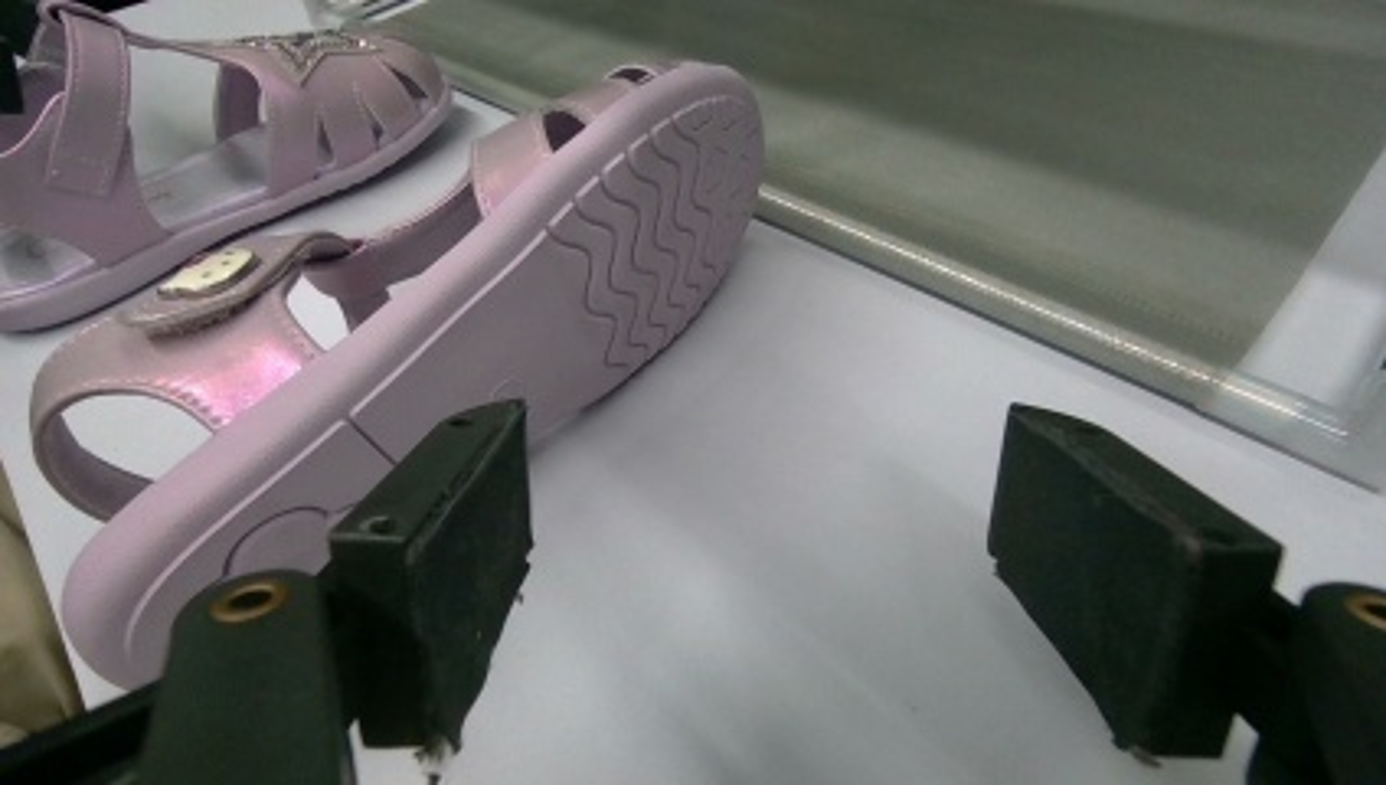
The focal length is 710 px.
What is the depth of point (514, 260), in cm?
12.7
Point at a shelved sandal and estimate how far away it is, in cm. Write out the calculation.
Pixel: (570, 253)
Edge pixels: (99, 515), (756, 105)
Span in pixels = sqrt((756 - 99)^2 + (515 - 105)^2) = 774 px
Physical span ≈ 15.8 cm
Depth = focal length * physical span / span in pixels = 710 * 15.8 / 774 = 14.5 cm
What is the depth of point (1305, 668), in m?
0.06
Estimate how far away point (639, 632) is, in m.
0.14
